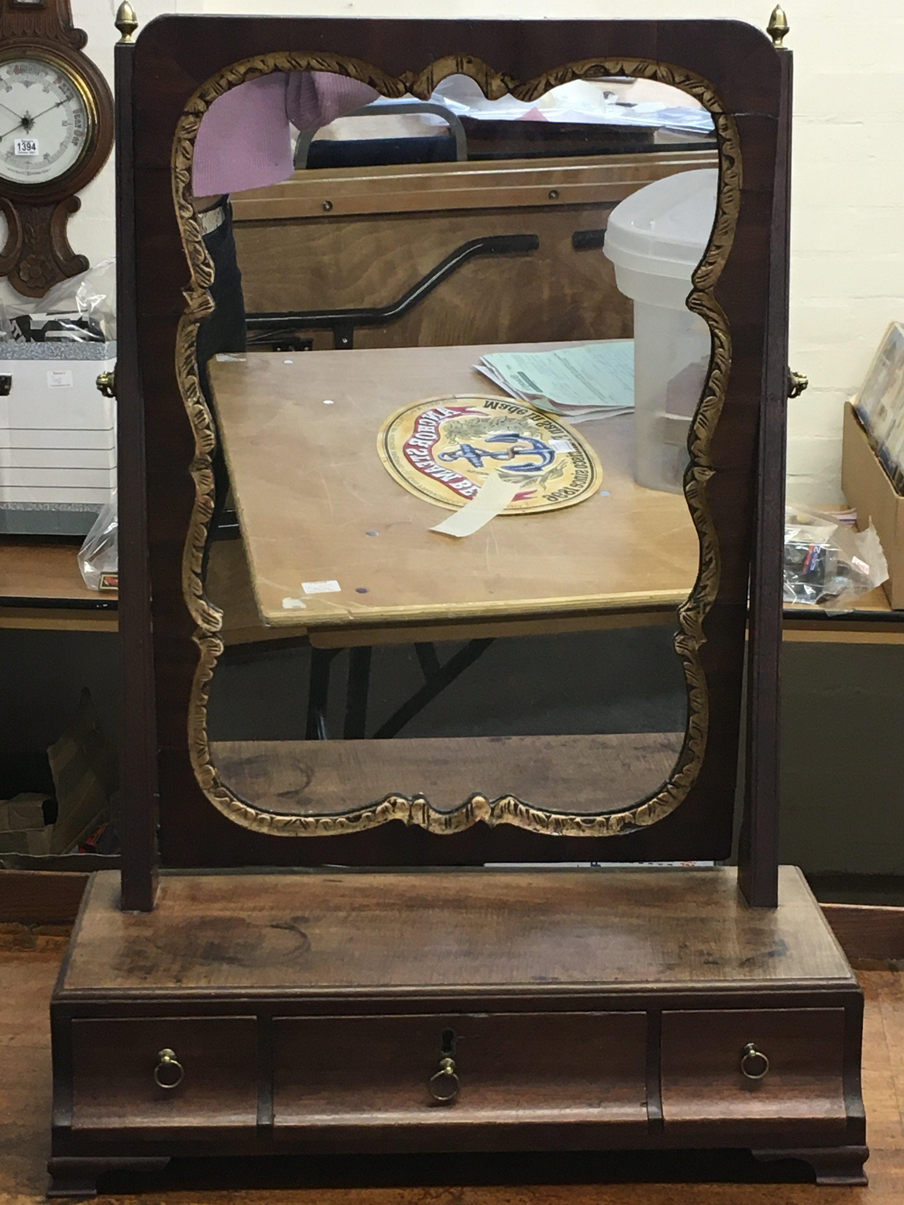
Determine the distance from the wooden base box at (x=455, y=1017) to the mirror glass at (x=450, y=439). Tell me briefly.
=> It's about 328 mm.
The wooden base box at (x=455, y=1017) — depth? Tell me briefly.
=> About 1165 mm from the camera.
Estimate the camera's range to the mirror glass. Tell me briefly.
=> 1207 mm or so.
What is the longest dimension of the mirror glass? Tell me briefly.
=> close to 421 mm
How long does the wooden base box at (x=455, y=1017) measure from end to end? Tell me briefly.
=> Estimated 450 mm.
